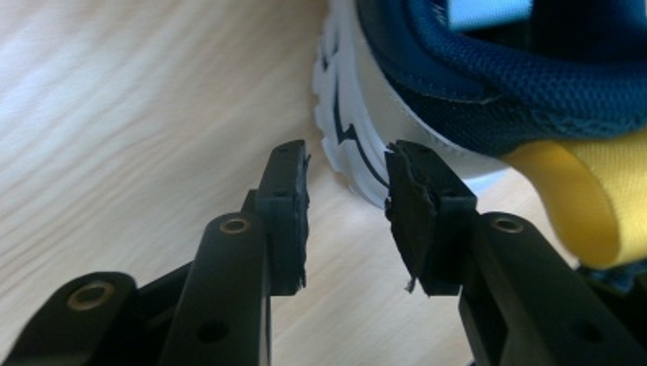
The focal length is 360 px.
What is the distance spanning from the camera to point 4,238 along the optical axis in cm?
14.1

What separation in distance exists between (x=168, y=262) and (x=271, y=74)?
0.091 meters

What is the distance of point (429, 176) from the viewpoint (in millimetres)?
86

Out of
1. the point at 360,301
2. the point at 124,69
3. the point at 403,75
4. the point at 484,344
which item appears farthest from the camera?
the point at 360,301

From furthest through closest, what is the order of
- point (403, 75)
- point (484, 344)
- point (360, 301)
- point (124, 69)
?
point (360, 301), point (124, 69), point (403, 75), point (484, 344)

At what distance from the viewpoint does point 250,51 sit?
0.474 ft

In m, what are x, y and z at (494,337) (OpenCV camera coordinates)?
(0.033, 0.030, 0.068)

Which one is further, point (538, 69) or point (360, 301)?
point (360, 301)

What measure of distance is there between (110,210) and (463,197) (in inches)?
5.37

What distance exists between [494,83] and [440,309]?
0.131 m

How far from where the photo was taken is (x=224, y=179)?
150mm

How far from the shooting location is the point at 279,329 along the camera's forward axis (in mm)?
164

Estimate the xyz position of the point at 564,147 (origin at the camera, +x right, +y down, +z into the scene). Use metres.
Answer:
(0.057, -0.008, 0.082)

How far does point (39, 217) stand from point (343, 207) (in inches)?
4.86

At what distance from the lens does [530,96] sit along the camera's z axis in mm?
76

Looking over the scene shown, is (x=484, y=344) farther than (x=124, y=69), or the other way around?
(x=124, y=69)

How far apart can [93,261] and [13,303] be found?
0.035 m

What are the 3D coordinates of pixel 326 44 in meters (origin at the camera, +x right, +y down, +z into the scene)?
(0.001, -0.057, 0.143)

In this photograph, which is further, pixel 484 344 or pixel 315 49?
pixel 315 49

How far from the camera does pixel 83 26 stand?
5.27 inches

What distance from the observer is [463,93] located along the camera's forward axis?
3.34 inches

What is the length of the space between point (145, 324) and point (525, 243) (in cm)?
7.4

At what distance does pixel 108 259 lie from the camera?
0.148 m
